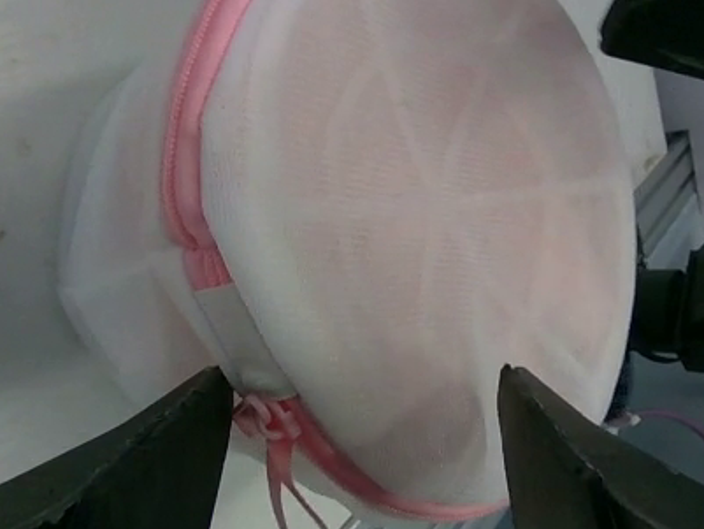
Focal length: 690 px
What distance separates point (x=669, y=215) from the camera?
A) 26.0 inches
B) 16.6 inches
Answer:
A
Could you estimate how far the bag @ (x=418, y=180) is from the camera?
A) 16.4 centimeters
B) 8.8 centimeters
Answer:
A
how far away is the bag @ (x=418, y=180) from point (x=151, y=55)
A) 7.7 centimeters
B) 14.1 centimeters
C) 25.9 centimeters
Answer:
B
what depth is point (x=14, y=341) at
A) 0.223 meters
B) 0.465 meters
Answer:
A
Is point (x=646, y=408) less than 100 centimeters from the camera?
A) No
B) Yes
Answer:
B
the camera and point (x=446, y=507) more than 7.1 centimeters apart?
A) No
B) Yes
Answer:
B
